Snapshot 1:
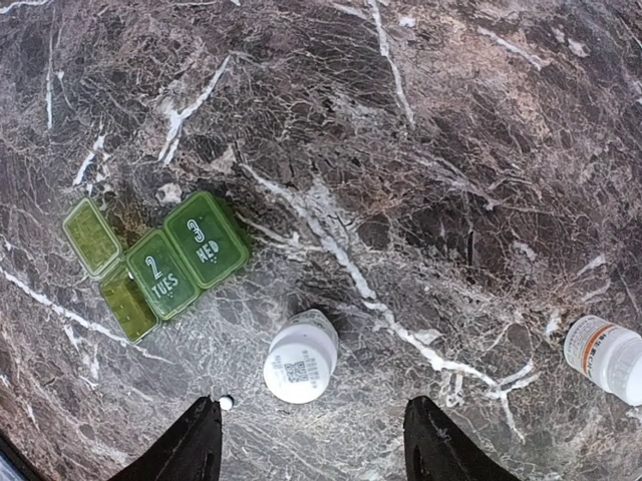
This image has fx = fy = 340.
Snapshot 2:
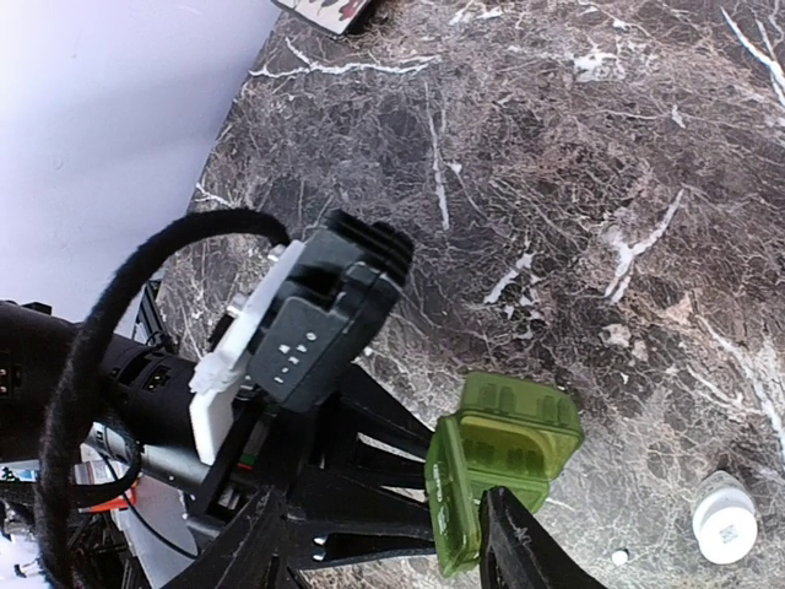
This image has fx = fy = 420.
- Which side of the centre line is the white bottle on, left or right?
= right
